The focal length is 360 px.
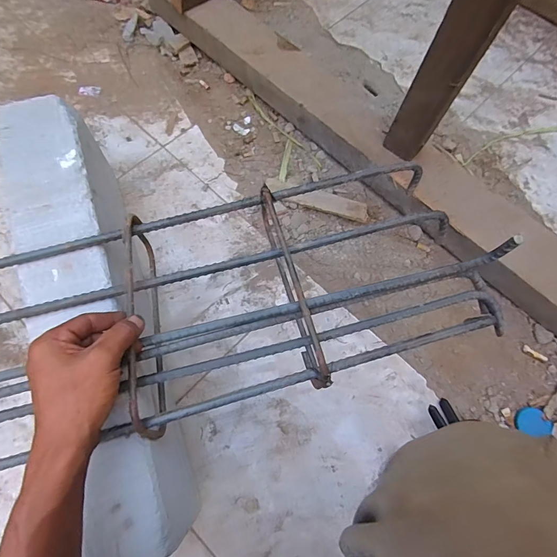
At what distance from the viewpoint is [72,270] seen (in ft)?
1.35

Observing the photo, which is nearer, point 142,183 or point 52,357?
point 52,357

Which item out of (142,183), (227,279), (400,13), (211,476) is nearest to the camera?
(211,476)

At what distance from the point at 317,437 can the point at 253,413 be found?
0.10 metres

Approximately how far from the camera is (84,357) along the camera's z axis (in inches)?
11.60

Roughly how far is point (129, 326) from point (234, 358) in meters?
0.11

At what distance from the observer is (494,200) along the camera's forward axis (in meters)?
0.65

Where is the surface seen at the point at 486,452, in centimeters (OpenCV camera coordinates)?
(9.6, 8.0, 16.6)

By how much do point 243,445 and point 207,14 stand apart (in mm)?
853

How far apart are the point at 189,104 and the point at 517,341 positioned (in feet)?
2.59

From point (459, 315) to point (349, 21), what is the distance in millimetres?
736

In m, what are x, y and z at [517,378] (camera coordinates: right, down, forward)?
(0.397, 0.167, 0.603)

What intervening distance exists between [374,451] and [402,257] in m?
0.34

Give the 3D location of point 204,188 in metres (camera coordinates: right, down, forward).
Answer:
(-0.145, -0.175, 0.699)

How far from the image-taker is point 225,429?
540 millimetres

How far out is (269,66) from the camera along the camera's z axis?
729 mm

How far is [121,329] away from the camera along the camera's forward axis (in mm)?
328

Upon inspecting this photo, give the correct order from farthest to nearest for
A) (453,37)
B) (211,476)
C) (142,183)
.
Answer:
(142,183) > (211,476) > (453,37)

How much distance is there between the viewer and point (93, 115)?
2.466 ft

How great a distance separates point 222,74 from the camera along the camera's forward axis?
2.692 ft

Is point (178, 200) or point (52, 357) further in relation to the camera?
point (178, 200)

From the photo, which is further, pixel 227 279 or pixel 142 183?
pixel 142 183

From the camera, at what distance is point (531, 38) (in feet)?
2.80
